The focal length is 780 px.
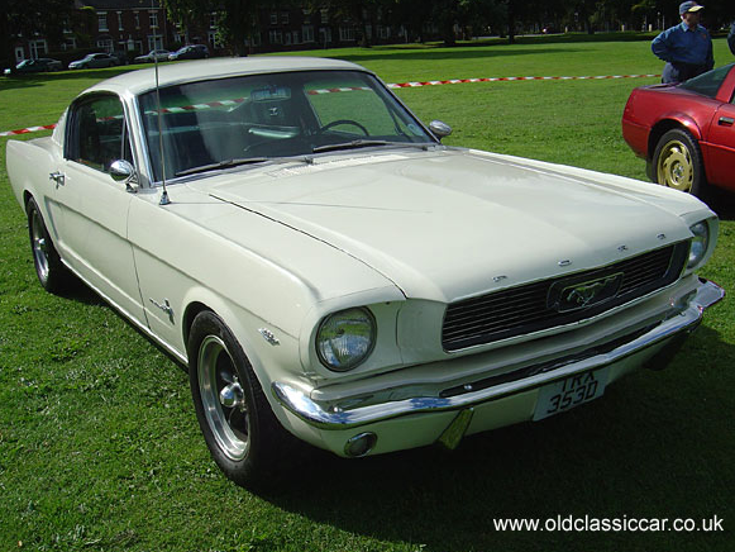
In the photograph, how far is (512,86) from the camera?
66.6 feet

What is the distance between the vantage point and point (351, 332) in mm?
2527

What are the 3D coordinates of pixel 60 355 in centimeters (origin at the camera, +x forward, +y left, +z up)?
(456, 179, -46)

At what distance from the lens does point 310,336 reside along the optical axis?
2425 mm

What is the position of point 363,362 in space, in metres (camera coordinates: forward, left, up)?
(2.55, 0.01, -0.28)

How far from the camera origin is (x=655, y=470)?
3164 millimetres

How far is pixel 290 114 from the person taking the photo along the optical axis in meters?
4.16

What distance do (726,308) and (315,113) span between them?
274 cm

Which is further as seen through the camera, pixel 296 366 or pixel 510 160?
pixel 510 160

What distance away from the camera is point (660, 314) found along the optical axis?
319 centimetres

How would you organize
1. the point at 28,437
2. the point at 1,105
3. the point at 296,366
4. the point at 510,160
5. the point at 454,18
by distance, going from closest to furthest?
the point at 296,366 < the point at 28,437 < the point at 510,160 < the point at 1,105 < the point at 454,18

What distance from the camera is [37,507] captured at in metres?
3.06

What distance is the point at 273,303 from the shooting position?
2587mm

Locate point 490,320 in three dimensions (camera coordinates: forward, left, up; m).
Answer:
(2.72, -0.43, -0.16)

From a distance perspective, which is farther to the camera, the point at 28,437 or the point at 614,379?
the point at 28,437

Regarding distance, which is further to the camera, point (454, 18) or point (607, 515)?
point (454, 18)

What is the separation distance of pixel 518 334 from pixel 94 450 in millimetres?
1974

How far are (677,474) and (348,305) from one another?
5.34 ft

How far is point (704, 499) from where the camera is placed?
2.96m

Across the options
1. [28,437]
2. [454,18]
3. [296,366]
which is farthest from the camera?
[454,18]

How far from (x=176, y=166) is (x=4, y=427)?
1.49 m

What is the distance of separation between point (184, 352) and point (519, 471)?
152cm

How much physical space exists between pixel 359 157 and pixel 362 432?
6.28 ft
